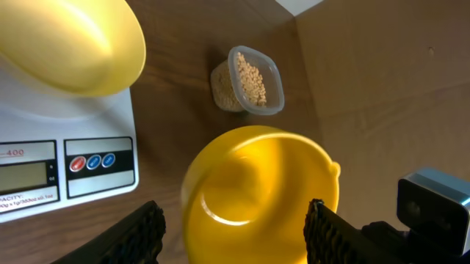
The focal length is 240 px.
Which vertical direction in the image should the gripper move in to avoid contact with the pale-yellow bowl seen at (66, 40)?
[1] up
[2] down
[2] down
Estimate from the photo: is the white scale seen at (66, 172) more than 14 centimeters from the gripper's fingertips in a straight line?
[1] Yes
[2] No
[1] Yes
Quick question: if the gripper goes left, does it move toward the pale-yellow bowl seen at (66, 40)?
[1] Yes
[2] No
[1] Yes
